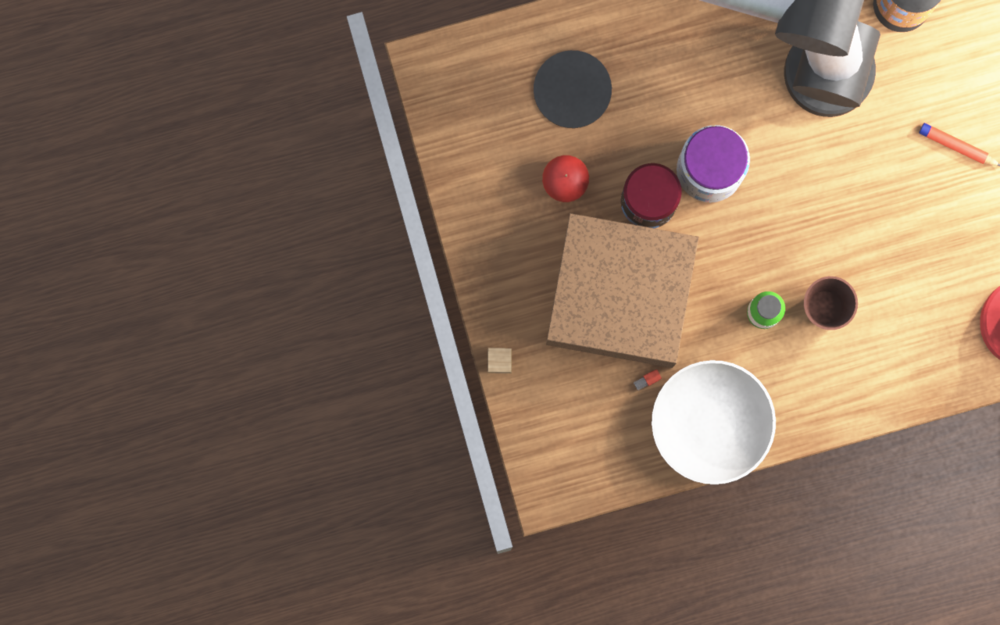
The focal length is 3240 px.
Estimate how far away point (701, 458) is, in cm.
420.6
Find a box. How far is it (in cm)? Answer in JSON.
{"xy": [622, 291], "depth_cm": 413.3}
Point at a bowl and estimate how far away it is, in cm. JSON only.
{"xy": [713, 422], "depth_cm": 421.4}
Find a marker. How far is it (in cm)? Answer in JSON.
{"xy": [957, 144], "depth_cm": 423.0}
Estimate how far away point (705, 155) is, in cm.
411.2
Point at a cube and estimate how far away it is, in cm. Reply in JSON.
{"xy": [499, 361], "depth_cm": 419.4}
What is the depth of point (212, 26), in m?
4.882
